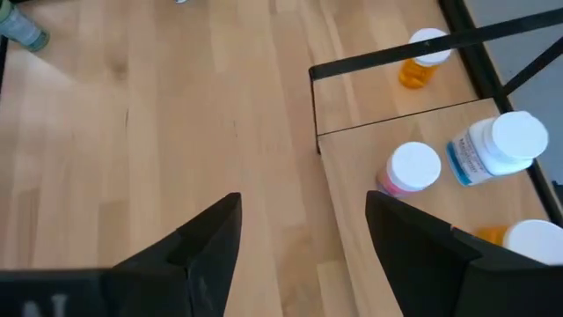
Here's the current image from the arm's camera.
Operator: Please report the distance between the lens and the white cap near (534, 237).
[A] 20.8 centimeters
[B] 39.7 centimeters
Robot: [A]
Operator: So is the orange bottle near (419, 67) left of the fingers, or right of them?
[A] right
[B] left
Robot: [A]
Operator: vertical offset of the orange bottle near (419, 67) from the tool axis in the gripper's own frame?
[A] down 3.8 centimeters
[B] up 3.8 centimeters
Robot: [B]
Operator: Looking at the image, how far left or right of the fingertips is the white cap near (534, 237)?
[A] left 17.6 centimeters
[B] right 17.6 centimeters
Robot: [B]
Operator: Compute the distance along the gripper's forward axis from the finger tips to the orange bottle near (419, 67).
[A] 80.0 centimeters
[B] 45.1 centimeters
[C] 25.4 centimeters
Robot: [C]
